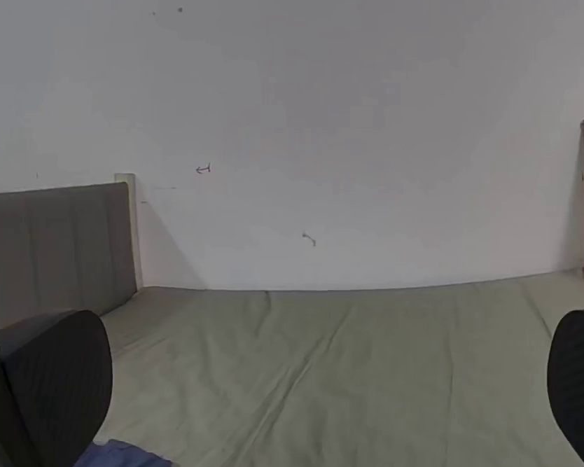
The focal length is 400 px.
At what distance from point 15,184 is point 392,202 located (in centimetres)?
146.8

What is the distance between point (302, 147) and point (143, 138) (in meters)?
0.55

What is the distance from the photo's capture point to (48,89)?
1302 millimetres

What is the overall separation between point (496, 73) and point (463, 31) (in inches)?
6.60

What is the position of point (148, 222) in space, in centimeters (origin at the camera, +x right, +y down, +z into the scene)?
(-48.8, -2.2, 132.1)

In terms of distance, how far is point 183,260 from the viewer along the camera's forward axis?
4.344 ft

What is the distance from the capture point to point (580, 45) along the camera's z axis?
951mm

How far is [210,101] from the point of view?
120.2cm

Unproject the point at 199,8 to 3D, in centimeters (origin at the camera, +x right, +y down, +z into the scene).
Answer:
(-32.5, -72.2, 114.5)

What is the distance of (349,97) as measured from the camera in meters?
1.13

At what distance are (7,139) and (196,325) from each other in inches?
46.09

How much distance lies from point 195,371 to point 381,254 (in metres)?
0.67

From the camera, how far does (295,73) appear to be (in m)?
1.14

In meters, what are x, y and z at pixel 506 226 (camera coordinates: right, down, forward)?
(0.660, 0.006, 1.128)

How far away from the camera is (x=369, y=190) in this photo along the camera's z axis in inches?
46.27

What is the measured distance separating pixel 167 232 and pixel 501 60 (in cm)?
121.8

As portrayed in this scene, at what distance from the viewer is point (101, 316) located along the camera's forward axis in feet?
3.52

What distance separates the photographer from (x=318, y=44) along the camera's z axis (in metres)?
1.11
